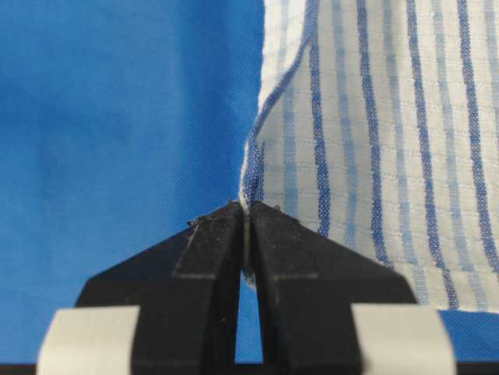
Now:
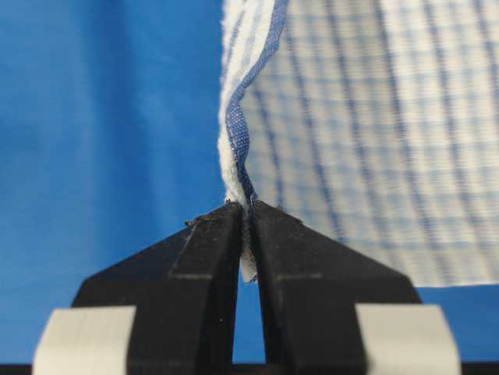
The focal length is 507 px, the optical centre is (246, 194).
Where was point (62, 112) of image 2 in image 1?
[146, 100]
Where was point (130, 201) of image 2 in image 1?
[208, 195]
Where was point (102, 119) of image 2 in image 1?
[186, 109]
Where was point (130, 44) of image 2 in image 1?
[221, 35]
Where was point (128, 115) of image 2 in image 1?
[212, 107]
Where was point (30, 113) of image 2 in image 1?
[114, 99]
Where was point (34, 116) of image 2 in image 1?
[118, 102]
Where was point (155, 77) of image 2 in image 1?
[243, 70]
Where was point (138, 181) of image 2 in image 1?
[217, 175]
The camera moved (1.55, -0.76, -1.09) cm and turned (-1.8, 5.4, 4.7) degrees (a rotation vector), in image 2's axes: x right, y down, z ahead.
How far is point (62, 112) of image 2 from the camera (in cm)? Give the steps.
Same point in image 1: (146, 100)
Lens distortion: small
Corrected for the turn = (146, 100) rotated by (1.8, -5.4, -4.7) degrees = (86, 92)
Disparity in x = 86 - 62 = 24 px
Pixels from centre = 86 - 246 = -160 px
Depth = (focal length × move right - pixels from centre × move ahead) / disparity = (507 × 1.55 - (-160) × (-1.09)) / 24 = (785.85 - 174.4) / 24 = 611.45 / 24 = 25.5 cm
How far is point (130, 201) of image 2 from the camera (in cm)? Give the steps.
Same point in image 1: (208, 195)
Lens distortion: small
Corrected for the turn = (208, 195) rotated by (1.8, -5.4, -4.7) degrees = (159, 184)
Disparity in x = 159 - 130 = 29 px
Pixels from centre = 159 - 246 = -87 px
Depth = (focal length × move right - pixels from centre × move ahead) / disparity = (507 × 1.55 - (-87) × (-1.09)) / 29 = (785.85 - 94.83) / 29 = 691.02 / 29 = 23.8 cm
